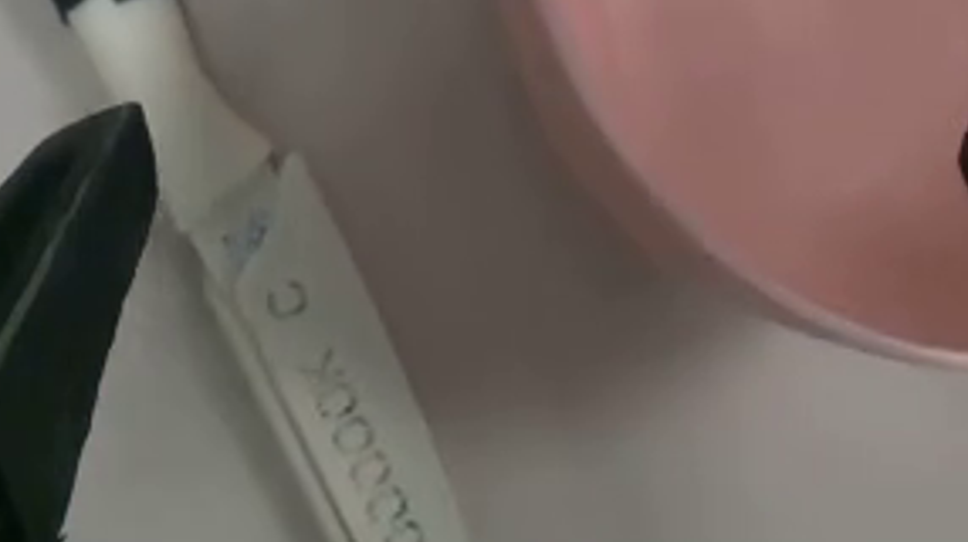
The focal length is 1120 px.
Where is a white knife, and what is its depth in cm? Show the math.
Pixel: (242, 201)
Edges: (203, 263), (321, 203)
Size in pixels = √((321 - 203)² + (263 - 203)²) = 132 px
True size ≈ 2.6 cm
Depth = focal length · true size / size in pixels = 1120 · 2.6 / 132 = 22.1 cm
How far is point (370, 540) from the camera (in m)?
0.207
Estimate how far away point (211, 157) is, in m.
0.213
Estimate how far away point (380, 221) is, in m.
0.230
